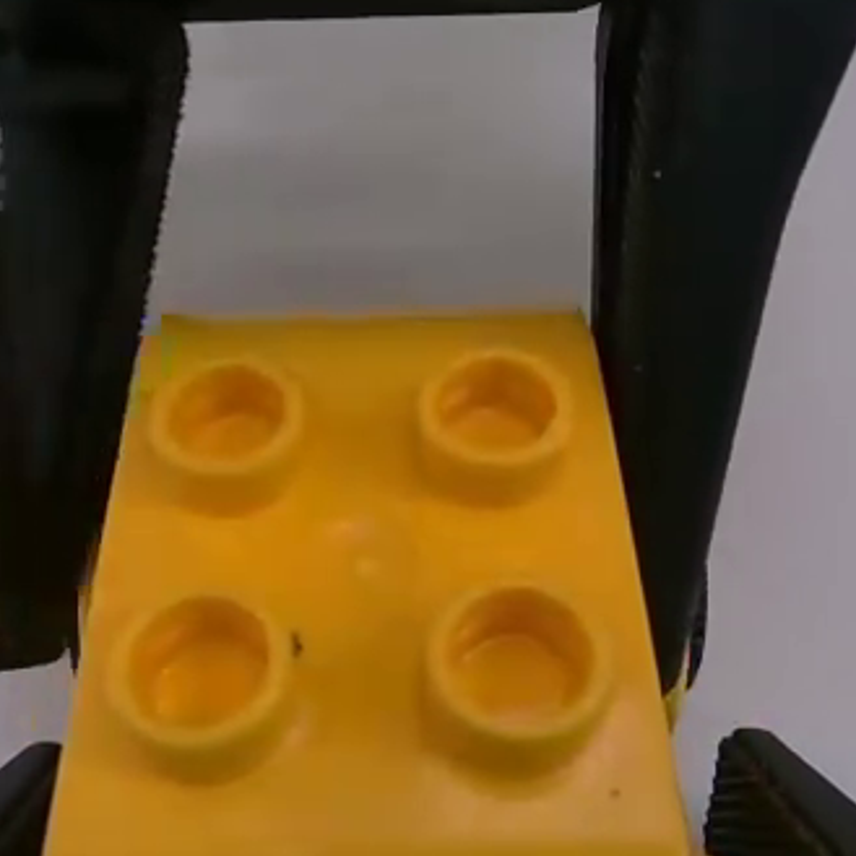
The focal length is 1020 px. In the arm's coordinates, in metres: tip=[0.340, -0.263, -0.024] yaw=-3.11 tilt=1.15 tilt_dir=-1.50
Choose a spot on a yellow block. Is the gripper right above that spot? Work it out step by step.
Yellow block: pixel (365, 807)
Where the gripper would land: (397, 797)
Error right in the image ~ 0.001 m
Error up in the image ~ -0.016 m
Image right, in the arm's axes = (cos(yaw), sin(yaw)) = (cos(-3.11), sin(-3.11)) = (-1.000, -0.032)
Image up, in the arm's axes = (-sin(yaw), cos(yaw)) = (0.032, -1.000)
Move = error right * image right + error up * image up = 0.001 * (-1.000, -0.032) + (-0.016) * (0.032, -1.000) = (-0.002, 0.016) m
Target = tip + move = (0.340, -0.263) + (-0.002, 0.016) = (0.338, -0.247) m
Distance to move = sqrt((-0.002)**2 + 0.016**2) = 0.016 m
Lined up (within 0.02 m)? 0.016 < 0.02, so yes
